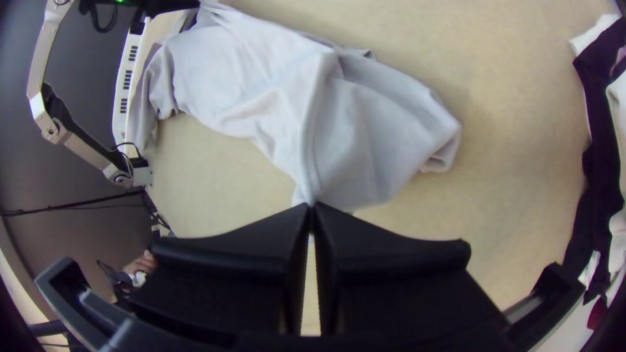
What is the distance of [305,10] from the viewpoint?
0.238m

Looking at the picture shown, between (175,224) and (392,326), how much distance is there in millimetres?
564

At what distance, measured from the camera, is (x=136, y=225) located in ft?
4.909

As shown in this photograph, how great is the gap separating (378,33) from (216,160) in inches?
11.44

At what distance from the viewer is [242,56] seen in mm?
224

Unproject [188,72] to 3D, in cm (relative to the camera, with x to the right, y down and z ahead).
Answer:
(-18.3, -11.2, 27.7)

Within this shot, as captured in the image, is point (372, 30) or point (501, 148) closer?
point (501, 148)

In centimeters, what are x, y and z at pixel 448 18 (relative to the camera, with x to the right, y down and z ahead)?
(13.2, -12.9, 16.3)

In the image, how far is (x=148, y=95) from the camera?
14.55 inches

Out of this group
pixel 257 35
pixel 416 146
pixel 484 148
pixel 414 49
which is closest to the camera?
pixel 416 146

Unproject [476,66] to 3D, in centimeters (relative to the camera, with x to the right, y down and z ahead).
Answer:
(15.2, -7.7, 15.6)

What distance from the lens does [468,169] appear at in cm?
17.0

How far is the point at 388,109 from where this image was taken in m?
0.139

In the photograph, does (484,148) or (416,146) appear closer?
(416,146)

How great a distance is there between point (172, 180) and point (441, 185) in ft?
1.640

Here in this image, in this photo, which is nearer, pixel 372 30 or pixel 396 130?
pixel 396 130

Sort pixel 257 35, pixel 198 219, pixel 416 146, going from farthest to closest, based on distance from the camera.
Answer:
pixel 198 219, pixel 257 35, pixel 416 146

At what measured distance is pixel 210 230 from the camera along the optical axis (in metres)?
0.364

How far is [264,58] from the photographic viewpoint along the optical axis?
0.687ft

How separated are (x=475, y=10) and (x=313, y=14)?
18.5cm

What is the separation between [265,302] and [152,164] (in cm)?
62.1

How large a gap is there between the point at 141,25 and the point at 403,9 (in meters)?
0.344

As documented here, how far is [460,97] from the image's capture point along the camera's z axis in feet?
0.554
